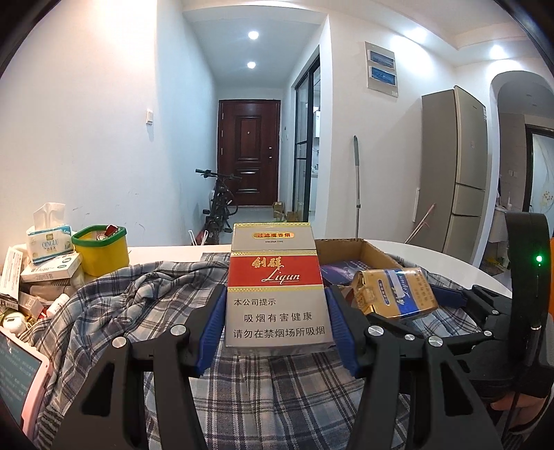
- quick q: the plaid shirt at (277, 387) farther from cam than the yellow tub at (101, 252)?
- no
- What is the depth value of the box at (346, 245)?
- Maybe 33 cm.
- i need the depth for pixel (94, 201)
- About 62 cm from the camera.
- What depth would a depth sensor at the camera report for pixel (173, 135)?
- Somewhere near 150 cm.
- what is distance of pixel (375, 159) to the camera
- Roughly 151 cm.
- Give the depth of pixel (181, 73) relative to the camera.
- It's roughly 136 cm from the lens.
- Is pixel (432, 111) more than 74 cm from where the picture was taken?
- yes
- how far away is pixel (325, 81) from the camera in this shot
- It's 139 cm away.
